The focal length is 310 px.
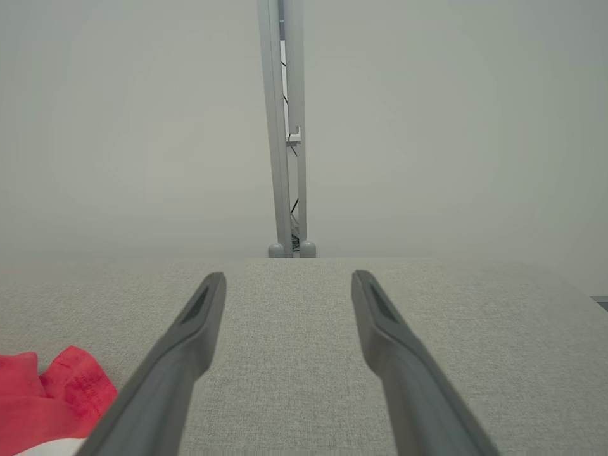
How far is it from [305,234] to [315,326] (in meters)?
0.46

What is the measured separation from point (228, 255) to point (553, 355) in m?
0.64

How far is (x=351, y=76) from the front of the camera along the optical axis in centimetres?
60.6

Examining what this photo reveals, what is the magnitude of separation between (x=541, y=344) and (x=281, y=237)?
1.788ft

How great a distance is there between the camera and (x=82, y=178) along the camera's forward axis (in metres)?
0.67

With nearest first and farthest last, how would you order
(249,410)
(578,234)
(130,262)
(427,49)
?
(249,410), (130,262), (427,49), (578,234)

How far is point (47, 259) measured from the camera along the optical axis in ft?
2.48

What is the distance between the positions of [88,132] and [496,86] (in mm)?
806

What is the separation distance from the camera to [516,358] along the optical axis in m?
0.28

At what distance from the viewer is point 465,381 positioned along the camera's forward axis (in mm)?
253

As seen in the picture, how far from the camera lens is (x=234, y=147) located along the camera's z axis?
65.5cm

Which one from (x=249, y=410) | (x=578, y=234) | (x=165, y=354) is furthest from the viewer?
(x=578, y=234)

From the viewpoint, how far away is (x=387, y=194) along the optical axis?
2.318 feet

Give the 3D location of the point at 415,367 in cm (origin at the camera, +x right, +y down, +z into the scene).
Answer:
(2.5, 3.1, 6.8)

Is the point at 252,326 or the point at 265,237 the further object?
the point at 265,237

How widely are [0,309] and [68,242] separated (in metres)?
0.46

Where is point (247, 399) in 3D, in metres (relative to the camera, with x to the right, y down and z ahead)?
(-0.045, 0.135, 0.233)

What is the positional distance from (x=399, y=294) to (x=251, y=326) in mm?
174

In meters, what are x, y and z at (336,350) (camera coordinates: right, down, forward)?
(0.029, 0.112, 0.280)

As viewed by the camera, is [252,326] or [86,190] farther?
[86,190]

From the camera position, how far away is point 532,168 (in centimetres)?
67.4

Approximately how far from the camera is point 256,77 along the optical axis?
60.2 cm
